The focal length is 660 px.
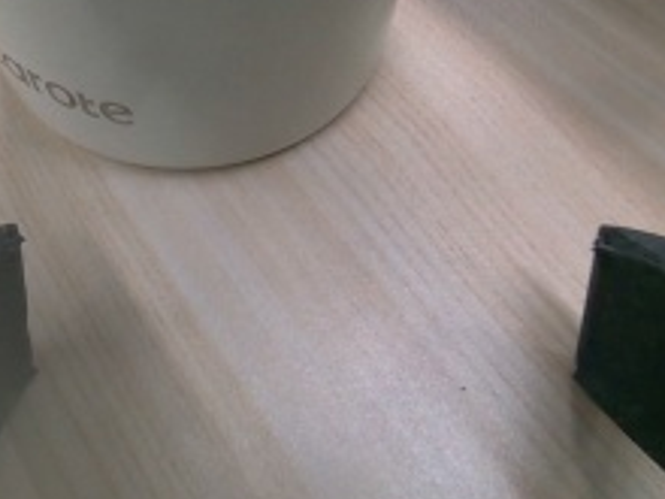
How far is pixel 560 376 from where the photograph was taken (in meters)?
0.112

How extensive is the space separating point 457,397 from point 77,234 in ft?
0.227

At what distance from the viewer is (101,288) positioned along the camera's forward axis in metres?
0.108

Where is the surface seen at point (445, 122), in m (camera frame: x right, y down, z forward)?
(0.021, -0.025, 0.129)

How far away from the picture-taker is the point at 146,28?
0.284ft

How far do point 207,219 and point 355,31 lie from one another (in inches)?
1.60

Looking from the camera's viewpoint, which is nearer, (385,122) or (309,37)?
(309,37)

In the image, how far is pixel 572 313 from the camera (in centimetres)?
11.7

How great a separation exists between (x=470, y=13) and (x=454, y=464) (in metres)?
0.091

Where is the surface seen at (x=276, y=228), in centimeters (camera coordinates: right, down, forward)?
(-1.0, -0.4, 11.6)

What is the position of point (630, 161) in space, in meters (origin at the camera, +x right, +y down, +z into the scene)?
(0.055, -0.017, 0.130)

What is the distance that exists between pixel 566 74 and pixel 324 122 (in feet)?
0.168

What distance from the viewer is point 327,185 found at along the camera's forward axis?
121 millimetres

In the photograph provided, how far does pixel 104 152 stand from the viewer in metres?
0.115

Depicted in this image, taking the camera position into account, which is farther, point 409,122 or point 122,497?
point 409,122

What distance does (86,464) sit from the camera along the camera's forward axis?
9.7cm

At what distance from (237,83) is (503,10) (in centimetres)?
7.0

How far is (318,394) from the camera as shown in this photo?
4.16 inches

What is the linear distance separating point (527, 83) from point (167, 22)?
7.8 cm

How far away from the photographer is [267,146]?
0.118m
